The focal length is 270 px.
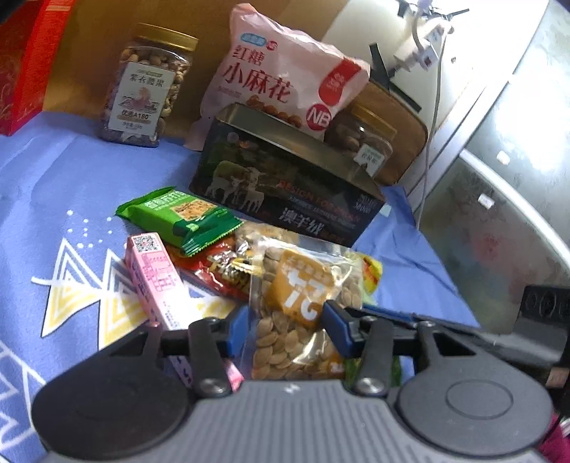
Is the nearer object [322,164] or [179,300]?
[179,300]

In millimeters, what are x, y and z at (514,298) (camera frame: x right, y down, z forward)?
(489, 118, 420)

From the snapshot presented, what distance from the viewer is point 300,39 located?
29.3 cm

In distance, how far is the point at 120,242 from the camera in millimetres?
162

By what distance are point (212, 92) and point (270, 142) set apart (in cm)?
17.2

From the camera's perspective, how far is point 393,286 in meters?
0.320

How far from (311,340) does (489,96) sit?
2.423ft

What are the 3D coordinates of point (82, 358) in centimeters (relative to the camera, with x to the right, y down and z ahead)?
(-10.9, 5.9, 9.6)

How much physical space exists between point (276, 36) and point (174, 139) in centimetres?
21.4

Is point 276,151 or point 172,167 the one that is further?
point 172,167

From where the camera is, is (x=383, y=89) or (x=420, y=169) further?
(x=420, y=169)

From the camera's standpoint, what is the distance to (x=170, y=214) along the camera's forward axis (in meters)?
0.181

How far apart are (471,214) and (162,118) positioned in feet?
2.136

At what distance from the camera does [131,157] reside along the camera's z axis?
256 millimetres

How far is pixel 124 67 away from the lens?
0.208 meters

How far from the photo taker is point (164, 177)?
259 millimetres

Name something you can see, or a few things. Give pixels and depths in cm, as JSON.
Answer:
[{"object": "green cracker pack", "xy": [178, 217], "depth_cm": 17.9}, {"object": "nut jar", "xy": [149, 89], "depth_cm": 24.2}, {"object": "open dark tin box", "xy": [285, 185], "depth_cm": 26.7}, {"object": "pink carton", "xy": [153, 277], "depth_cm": 13.8}, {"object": "large pink snack bag", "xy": [281, 81], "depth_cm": 31.7}, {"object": "red packet", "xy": [217, 271], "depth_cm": 18.5}]

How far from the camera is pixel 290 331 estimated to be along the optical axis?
0.459 feet
